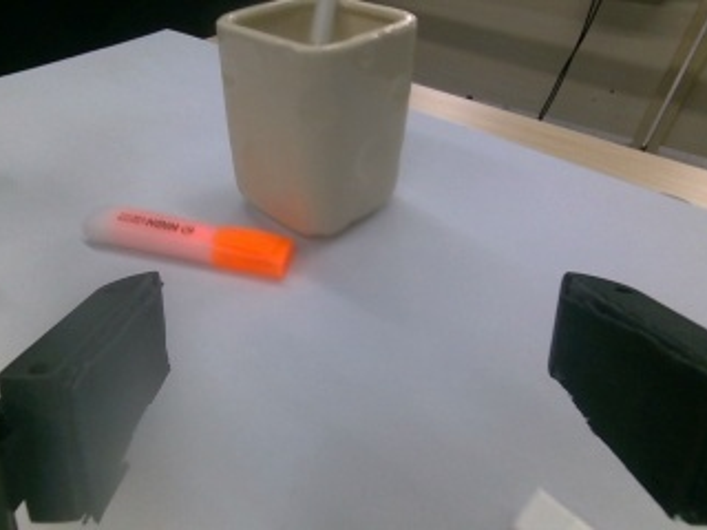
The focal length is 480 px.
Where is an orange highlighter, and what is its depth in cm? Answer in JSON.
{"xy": [193, 239], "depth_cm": 25.7}
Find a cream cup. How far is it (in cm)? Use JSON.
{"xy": [321, 109], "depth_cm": 21.7}
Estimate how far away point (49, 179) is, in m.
0.324
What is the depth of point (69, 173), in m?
0.330
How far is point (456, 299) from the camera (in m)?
0.242
